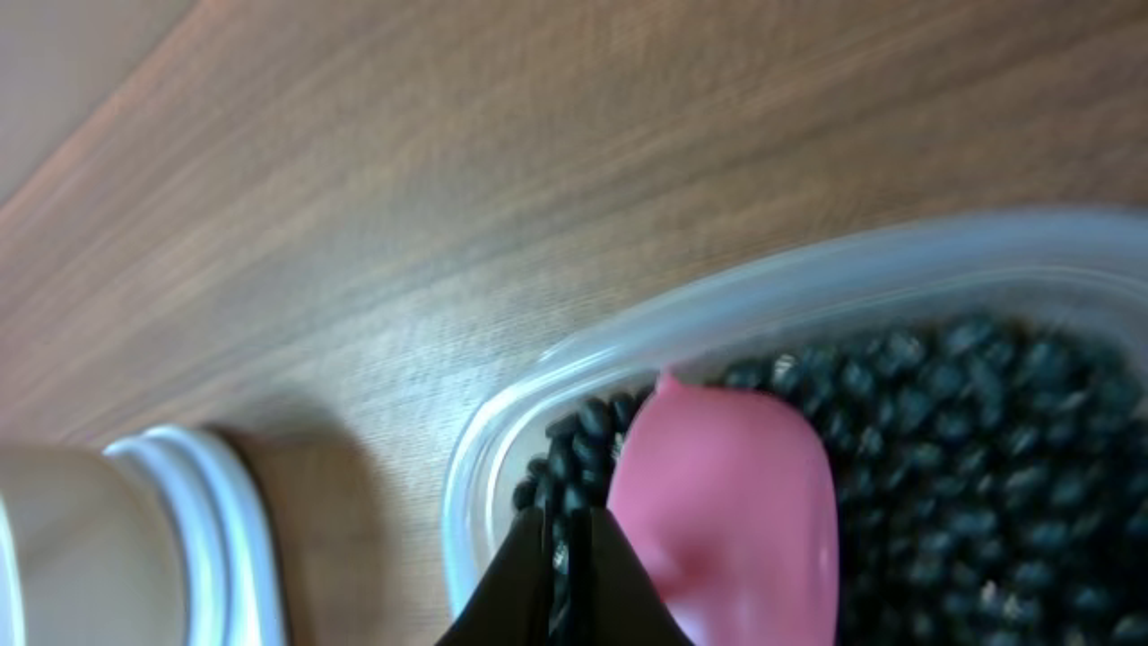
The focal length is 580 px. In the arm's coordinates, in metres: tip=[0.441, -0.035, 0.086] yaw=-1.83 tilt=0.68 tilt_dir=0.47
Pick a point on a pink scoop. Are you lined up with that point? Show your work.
Pink scoop: at (739, 573)
Going straight down, the gripper lands at: (667, 479)
Error right in the image ≈ 0.017 m
Error up in the image ≈ -0.018 m
Image right, in the arm's axes = (cos(yaw), sin(yaw)) = (cos(-1.83), sin(-1.83)) = (-0.256, -0.967)
Image up, in the arm's axes = (-sin(yaw), cos(yaw)) = (0.967, -0.256)
Move = error right · image right + error up · image up = 0.017 · (-0.256, -0.967) + (-0.018) · (0.967, -0.256) = (-0.022, -0.012) m
New position = tip + move = (0.441, -0.035) + (-0.022, -0.012) = (0.419, -0.047) m
Distance to move = √((-0.022)² + (-0.012)²) = 0.025 m
Lined up (within 0.02 m)? 0.025 ≥ 0.02, so no
